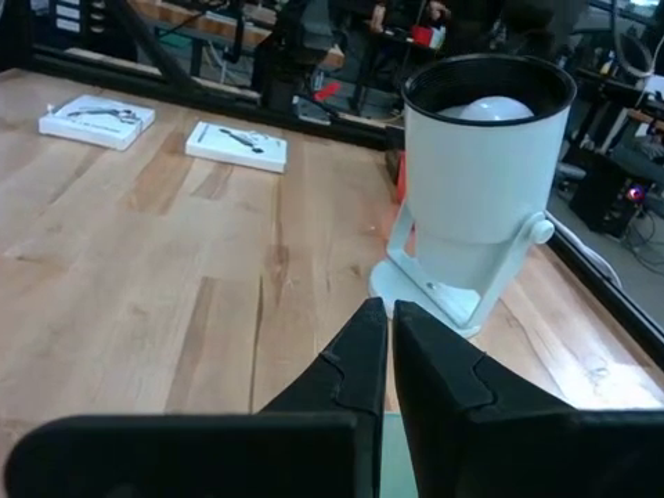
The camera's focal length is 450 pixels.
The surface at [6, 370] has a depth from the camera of 24.3 centimetres.
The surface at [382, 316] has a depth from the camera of 9.5 centimetres.
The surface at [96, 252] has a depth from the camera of 34.3 centimetres.
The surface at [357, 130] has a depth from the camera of 73.7 centimetres.
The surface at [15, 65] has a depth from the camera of 64.1 centimetres.
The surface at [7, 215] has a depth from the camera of 35.5 centimetres.
